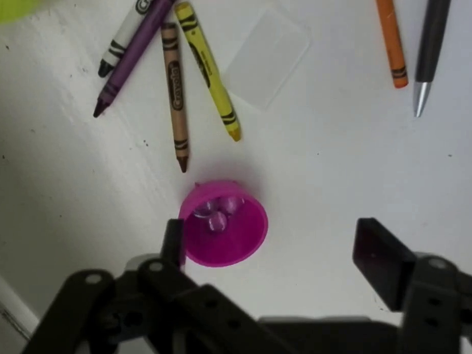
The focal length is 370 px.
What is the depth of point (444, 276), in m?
0.11
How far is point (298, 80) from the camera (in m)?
0.23
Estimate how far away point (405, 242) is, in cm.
31.8
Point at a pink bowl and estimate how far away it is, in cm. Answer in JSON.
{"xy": [230, 245], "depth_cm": 25.8}
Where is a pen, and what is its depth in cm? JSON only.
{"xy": [430, 46], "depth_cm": 22.8}
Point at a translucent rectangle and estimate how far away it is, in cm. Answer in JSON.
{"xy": [268, 58], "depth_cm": 22.4}
